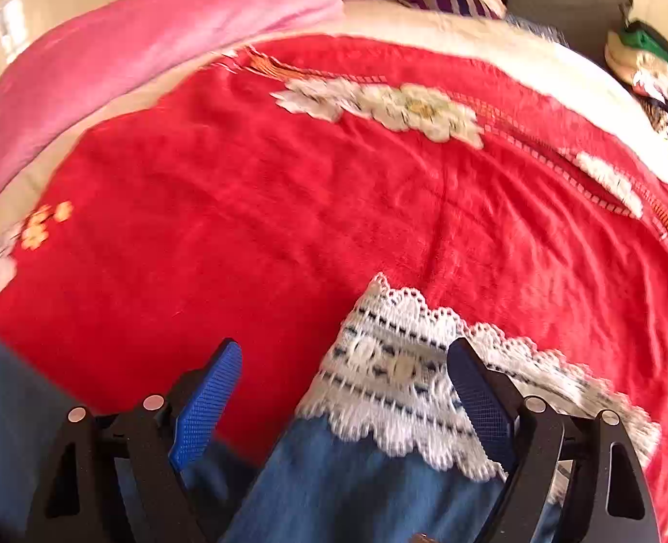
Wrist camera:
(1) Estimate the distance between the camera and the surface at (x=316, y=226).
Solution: 16.8 centimetres
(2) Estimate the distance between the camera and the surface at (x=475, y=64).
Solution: 33.2 centimetres
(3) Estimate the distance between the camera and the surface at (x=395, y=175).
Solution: 19.0 centimetres
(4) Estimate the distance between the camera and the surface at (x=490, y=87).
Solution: 29.7 centimetres
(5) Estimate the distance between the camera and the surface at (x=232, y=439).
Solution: 11.2 centimetres
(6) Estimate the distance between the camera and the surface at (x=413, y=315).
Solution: 12.5 centimetres
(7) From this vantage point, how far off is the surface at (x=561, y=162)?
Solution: 21.1 centimetres
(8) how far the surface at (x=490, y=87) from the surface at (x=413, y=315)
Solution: 35.5 centimetres
